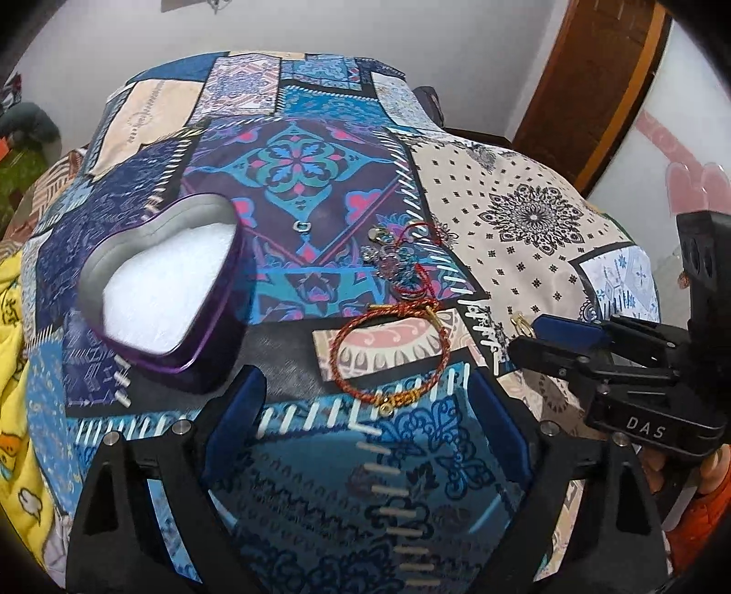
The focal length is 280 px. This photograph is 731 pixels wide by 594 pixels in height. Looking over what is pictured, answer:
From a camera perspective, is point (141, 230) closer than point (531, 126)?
Yes

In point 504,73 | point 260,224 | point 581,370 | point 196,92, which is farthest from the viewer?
point 504,73

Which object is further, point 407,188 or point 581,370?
point 407,188

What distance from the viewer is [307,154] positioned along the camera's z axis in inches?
8.21

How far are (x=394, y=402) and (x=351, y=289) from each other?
0.069 m

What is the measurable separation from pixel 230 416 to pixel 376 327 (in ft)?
0.297

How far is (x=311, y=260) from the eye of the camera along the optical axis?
165mm

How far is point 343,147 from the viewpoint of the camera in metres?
0.222

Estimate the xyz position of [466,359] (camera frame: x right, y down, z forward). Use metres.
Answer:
(0.054, 0.036, 0.144)

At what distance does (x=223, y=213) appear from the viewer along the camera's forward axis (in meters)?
0.127

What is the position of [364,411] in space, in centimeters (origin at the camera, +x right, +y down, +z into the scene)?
(-0.1, 5.2, 11.8)

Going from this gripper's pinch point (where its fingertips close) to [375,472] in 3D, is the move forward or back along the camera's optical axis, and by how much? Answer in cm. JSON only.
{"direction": "back", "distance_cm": 3.3}

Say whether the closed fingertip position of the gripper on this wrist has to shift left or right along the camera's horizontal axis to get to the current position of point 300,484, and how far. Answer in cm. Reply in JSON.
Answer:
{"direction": "left", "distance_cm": 2.6}

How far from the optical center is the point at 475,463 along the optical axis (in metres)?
0.108

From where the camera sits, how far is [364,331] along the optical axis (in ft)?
0.481

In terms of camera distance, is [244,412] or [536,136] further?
[536,136]

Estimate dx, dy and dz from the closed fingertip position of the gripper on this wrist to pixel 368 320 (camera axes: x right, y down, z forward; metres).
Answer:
(0.001, -0.021, 0.021)

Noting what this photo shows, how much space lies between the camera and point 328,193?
0.648ft

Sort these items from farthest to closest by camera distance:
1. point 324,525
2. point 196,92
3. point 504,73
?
1. point 504,73
2. point 196,92
3. point 324,525

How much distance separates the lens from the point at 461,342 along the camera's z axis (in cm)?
15.1

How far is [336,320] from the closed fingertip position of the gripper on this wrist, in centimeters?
3.1

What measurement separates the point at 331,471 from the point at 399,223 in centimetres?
17.4

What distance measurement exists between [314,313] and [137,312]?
0.297 feet

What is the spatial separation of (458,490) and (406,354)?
73mm

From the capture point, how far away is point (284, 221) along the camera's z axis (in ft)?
0.583

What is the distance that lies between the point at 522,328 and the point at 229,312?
0.594 feet

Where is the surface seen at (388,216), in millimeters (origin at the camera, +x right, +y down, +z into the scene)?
(17, -59, 208)
